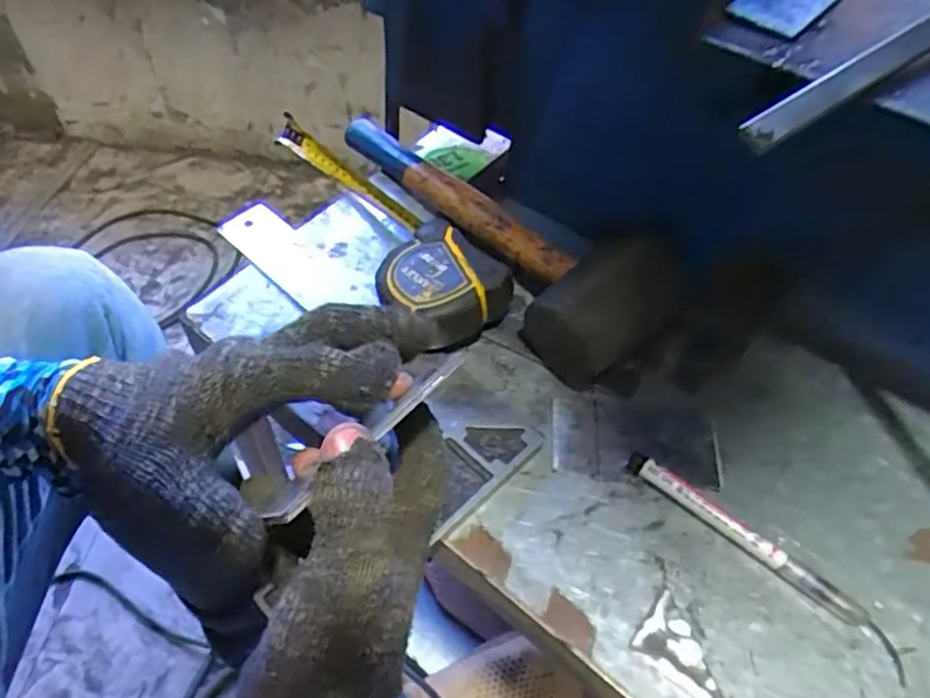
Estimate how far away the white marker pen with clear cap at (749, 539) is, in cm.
38.1
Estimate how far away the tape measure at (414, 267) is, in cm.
52.0
